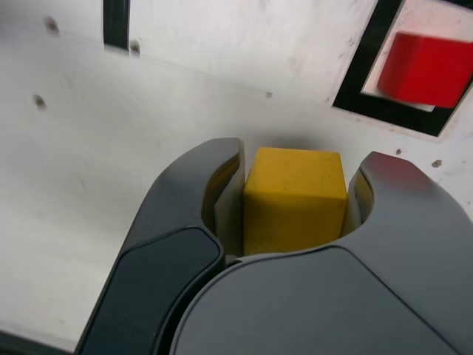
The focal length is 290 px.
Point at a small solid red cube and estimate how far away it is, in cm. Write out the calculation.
Location: (427, 69)
Endpoints: (421, 103), (431, 37)
Apparent span = sqrt((431 - 421)^2 + (103 - 37)^2) = 67 px
Physical span: about 3.9 cm
Distance from the camera = focal length * physical span / apparent span = 290 * 3.9 / 67 = 16.9 cm
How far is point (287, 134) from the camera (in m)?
0.24
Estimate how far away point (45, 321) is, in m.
0.40
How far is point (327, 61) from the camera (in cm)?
21.4
